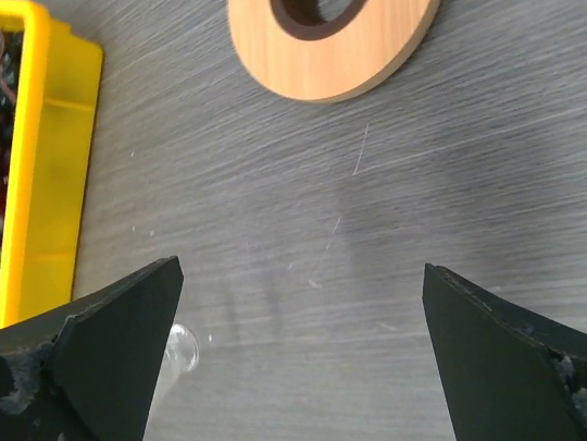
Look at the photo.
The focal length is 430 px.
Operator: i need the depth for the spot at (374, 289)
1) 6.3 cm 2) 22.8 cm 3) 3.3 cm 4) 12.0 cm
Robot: 2) 22.8 cm
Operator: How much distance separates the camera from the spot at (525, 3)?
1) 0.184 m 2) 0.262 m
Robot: 1) 0.184 m
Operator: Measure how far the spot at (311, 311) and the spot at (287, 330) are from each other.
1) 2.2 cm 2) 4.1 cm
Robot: 1) 2.2 cm
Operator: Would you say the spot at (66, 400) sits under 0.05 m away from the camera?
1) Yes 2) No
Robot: 2) No
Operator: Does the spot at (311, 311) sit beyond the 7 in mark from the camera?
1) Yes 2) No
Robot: 1) Yes
